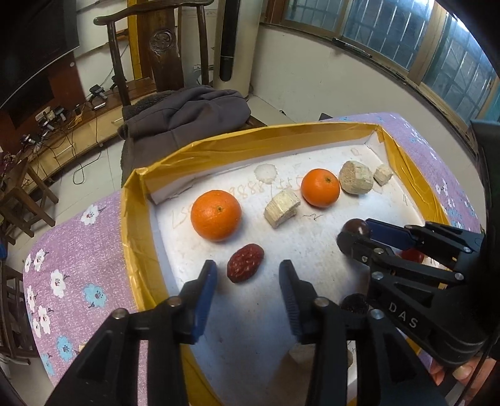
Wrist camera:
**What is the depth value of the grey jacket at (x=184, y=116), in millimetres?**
530 millimetres

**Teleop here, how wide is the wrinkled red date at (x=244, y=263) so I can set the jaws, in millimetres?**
19 millimetres

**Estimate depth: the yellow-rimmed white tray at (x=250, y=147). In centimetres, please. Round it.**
16 centimetres

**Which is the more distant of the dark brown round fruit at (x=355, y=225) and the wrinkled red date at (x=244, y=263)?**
The dark brown round fruit

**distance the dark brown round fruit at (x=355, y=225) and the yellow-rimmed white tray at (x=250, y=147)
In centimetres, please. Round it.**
11 centimetres

